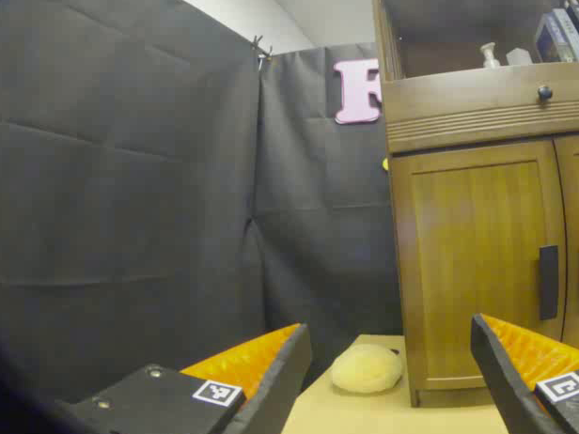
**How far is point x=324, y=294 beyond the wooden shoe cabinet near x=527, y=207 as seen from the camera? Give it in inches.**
31 inches.

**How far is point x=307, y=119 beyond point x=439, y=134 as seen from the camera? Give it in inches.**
28 inches.

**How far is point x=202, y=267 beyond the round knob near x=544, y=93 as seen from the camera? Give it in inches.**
26 inches.

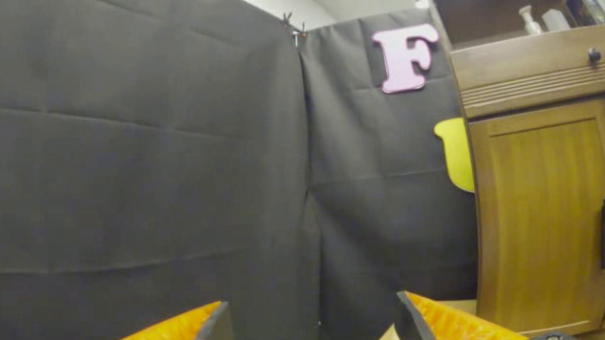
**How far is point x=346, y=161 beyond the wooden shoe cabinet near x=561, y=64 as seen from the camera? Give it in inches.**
31 inches.

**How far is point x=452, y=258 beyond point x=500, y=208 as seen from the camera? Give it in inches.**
21 inches.

